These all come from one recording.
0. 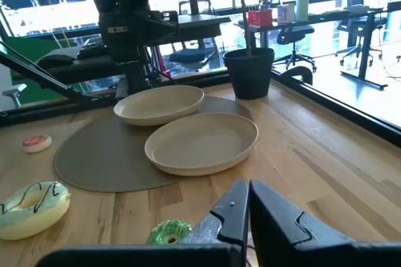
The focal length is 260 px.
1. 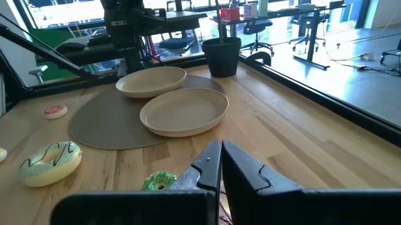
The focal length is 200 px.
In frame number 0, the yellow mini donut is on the left.
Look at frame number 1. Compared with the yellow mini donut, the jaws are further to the right in the image.
